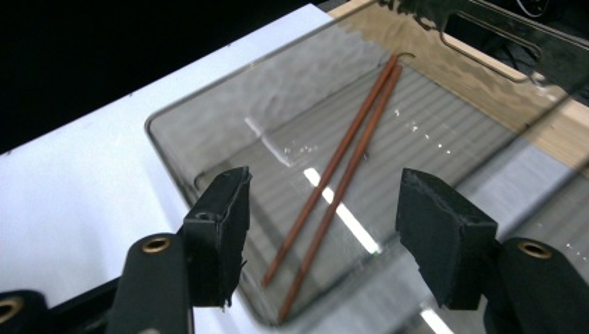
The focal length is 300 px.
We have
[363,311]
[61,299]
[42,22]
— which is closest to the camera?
[363,311]

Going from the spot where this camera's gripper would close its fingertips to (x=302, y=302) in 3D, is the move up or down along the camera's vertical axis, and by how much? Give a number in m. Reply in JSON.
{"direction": "down", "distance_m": 0.082}

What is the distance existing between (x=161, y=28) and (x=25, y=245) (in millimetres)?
267

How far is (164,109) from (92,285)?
14.1 cm

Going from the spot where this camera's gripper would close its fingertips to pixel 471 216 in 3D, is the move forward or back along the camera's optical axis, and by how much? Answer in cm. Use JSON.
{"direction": "back", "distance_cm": 4.2}

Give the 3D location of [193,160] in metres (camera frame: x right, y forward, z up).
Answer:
(-0.082, 0.247, 0.005)

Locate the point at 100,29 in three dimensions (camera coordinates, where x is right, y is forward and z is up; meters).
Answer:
(-0.220, 0.340, 0.155)

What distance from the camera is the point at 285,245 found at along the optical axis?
0.719 ft

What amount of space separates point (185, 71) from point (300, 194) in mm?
213

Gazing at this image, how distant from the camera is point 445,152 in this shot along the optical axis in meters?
0.246

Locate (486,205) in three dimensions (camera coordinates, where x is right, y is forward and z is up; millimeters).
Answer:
(140, 218, -28)

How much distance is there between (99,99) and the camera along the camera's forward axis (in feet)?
1.186

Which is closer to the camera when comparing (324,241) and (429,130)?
(324,241)

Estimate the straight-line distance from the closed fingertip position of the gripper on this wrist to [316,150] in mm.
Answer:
151

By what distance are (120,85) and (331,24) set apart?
27.2 centimetres

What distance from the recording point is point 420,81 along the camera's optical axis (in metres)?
0.293

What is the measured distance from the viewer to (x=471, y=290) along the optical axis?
72mm

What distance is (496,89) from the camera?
25.7cm

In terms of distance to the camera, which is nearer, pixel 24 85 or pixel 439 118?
pixel 439 118

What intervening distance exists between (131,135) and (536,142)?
14.22 inches

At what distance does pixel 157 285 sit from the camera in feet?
0.180

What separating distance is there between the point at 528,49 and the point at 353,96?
13.7 cm

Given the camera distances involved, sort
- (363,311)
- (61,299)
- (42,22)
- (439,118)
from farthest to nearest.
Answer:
1. (42,22)
2. (439,118)
3. (61,299)
4. (363,311)

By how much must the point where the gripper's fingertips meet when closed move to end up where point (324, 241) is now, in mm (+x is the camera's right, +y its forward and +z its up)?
(13, 106, -47)

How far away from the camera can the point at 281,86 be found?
0.826 feet

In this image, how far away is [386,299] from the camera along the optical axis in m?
0.192

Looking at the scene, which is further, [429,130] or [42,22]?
[42,22]
